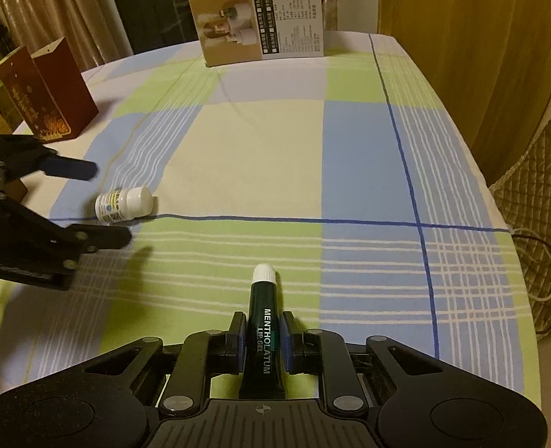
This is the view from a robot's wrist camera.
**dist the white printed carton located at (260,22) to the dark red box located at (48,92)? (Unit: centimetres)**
31.0 cm

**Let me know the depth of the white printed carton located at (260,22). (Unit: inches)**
13.2 in

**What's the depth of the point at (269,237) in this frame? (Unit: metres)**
0.207 m

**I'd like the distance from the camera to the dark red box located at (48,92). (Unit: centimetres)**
26.4 cm

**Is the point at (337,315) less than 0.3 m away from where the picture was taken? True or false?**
True

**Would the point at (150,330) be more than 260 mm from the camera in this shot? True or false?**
False

